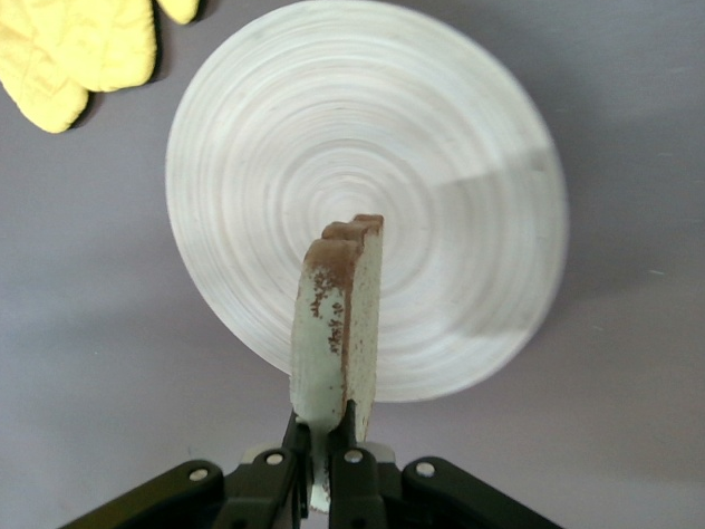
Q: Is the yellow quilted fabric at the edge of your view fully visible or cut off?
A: Partly cut off
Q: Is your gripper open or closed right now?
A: It is closed around a slice of bread.
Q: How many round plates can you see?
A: There is one round plate.
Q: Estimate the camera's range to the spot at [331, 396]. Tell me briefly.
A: It's 13.5 cm away.
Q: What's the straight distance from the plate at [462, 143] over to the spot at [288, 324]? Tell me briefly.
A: Close to 21.4 cm.
